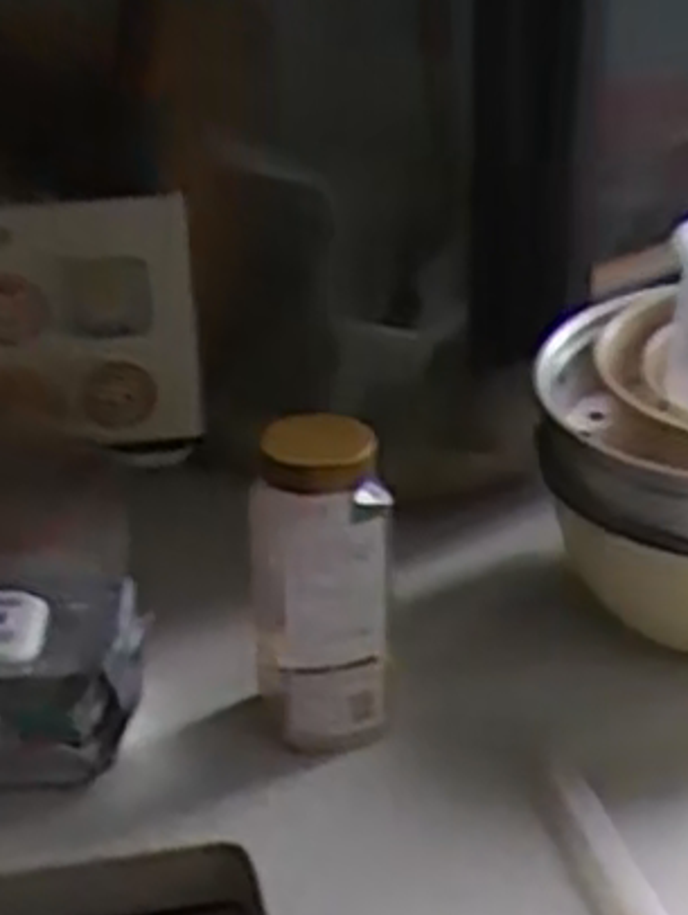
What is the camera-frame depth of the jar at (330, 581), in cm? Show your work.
Opposite edges: (320, 413), (320, 752)
Physical span parallel to the image plane ≈ 20.1 cm
Span in the image = 752 - 413 = 339 px
Focal length ≈ 1490 px
Depth = focal length * physical span / span in the image = 1490 * 20.1 / 339 = 88.3 cm
